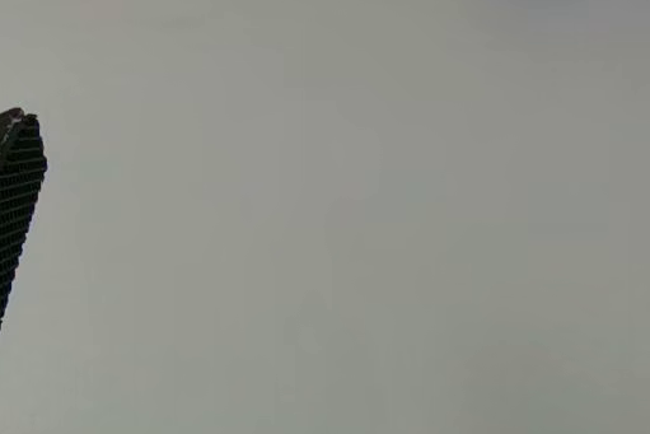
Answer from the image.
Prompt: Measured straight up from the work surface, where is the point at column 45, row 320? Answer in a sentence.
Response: It's 0.0cm up.

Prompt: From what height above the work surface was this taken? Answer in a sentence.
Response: The camera is at 21.4cm.

